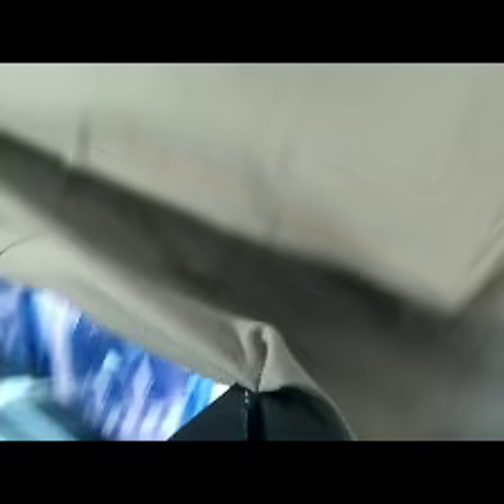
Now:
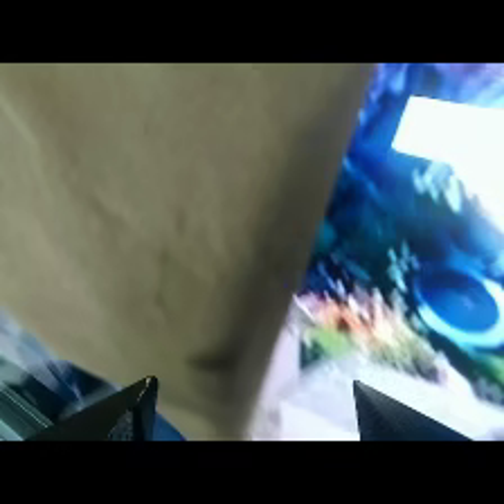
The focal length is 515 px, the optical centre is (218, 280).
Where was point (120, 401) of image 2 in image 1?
on the gripper
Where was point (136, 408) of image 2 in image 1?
on the gripper
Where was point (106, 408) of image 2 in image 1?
on the gripper
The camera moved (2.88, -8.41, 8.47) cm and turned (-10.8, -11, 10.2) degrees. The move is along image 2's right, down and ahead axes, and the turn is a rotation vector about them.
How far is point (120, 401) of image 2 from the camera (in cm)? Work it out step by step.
In image 1: it moves with the camera, so can't triangulate
Depth by eye ≈ 16.7 cm
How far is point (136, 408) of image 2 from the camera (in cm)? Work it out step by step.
In image 1: it moves with the camera, so can't triangulate
Depth by eye ≈ 17.4 cm
